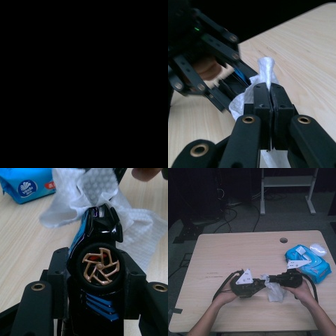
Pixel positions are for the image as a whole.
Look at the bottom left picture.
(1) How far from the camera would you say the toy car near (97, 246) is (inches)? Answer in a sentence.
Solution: Measured from the camera, the toy car near (97, 246) is 3.2 inches away.
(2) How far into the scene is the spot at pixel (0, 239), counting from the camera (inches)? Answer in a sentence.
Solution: Relative to the camera, the spot at pixel (0, 239) sits at a depth of 10.0 inches.
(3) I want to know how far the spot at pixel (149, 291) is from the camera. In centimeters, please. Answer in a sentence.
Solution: The distance from the camera to the spot at pixel (149, 291) is 6.8 centimeters.
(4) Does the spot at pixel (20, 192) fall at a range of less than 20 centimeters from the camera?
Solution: no
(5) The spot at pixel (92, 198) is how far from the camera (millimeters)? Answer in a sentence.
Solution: The camera is separated from the spot at pixel (92, 198) by 99 millimeters.
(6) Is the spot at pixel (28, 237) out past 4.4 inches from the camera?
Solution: yes
